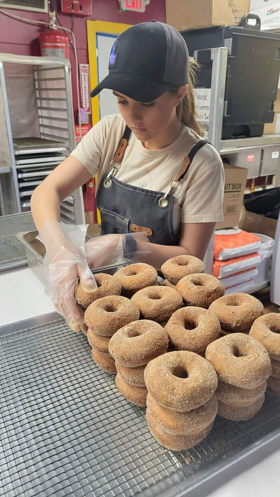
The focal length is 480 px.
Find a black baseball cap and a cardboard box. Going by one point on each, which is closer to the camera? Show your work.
Black baseball cap: at (147, 61), depth: about 106.0 cm
Cardboard box: at (233, 195), depth: about 219.9 cm
Comparison: 106.0 < 219.9
Closer: black baseball cap
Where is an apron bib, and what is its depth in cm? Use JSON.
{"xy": [139, 201], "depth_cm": 135.9}
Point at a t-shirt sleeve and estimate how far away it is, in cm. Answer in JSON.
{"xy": [205, 197], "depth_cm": 130.4}
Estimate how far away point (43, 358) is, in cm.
90.1
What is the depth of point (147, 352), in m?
0.756
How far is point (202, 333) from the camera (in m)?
0.783
